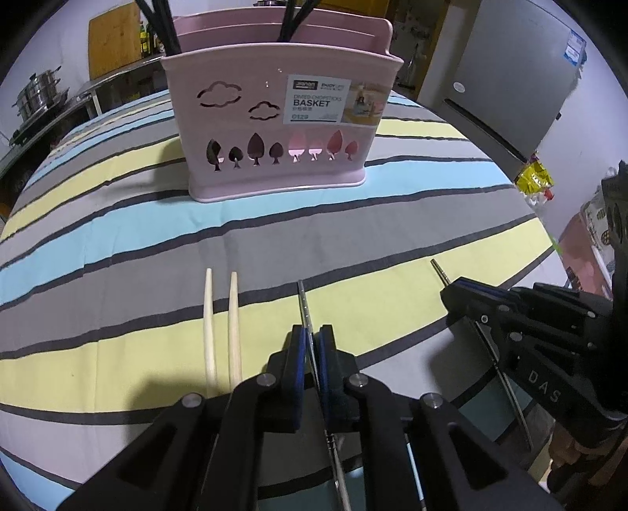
Q: What's the camera depth reading for the thin metal chopstick at x=304, y=302 (m)?
A: 0.133
Q: is pixel x=309, y=226 closer than 0.29 m to the camera
(Y/N)
A: Y.
Q: please estimate depth for the striped worktop at x=117, y=244
(Unit: m)
A: 0.133
Q: What distance separates pixel x=488, y=343 from the camera (m)?
A: 0.130
Q: What's the camera's distance to pixel x=124, y=314 (m)?
A: 0.112
Q: depth check: pixel x=225, y=124 beyond pixel x=140, y=109? (Y/N)
A: N.
Q: How far is the pink basket at x=274, y=130 from me, looking through this camera (m)?
A: 0.133
Q: the depth at pixel x=270, y=206 (m)?
A: 0.164
